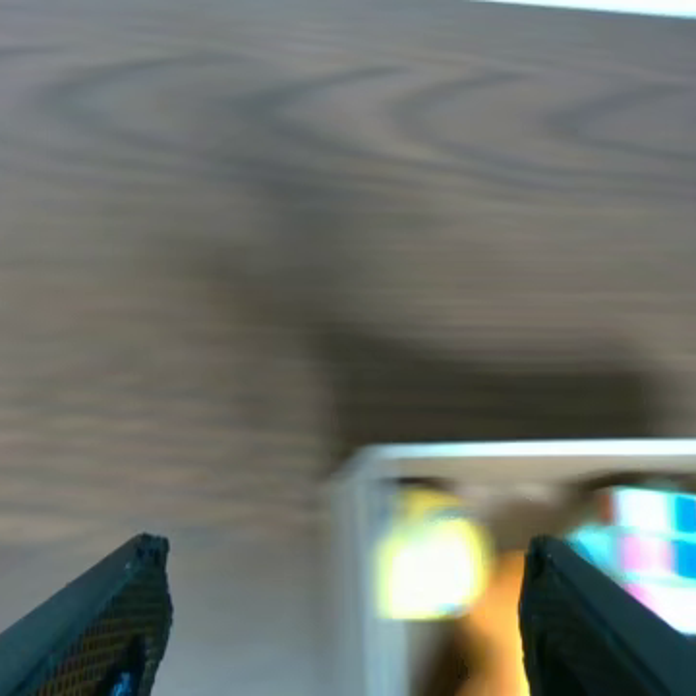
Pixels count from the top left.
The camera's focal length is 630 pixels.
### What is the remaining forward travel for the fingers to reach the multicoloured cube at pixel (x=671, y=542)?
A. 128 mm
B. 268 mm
A. 128 mm

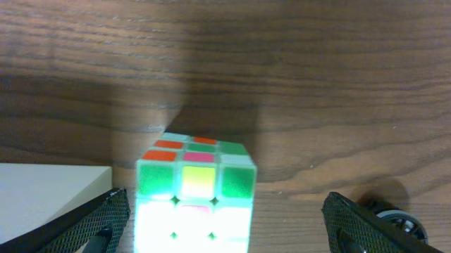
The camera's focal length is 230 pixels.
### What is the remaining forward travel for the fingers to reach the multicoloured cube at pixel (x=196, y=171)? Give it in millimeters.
15 mm

